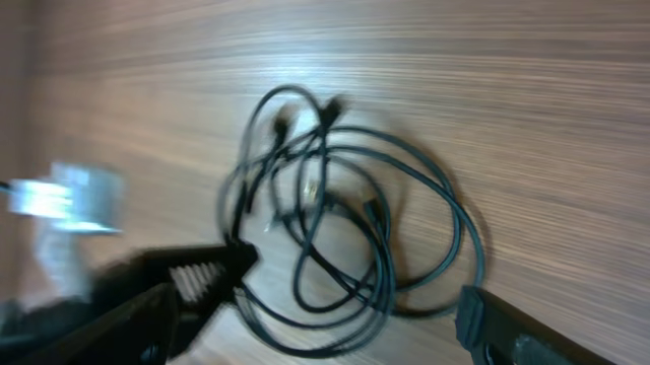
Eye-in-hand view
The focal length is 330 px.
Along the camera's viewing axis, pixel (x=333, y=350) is 0.329 metres out.
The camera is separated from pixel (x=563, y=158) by 0.231 metres.
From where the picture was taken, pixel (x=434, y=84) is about 0.274 metres away.
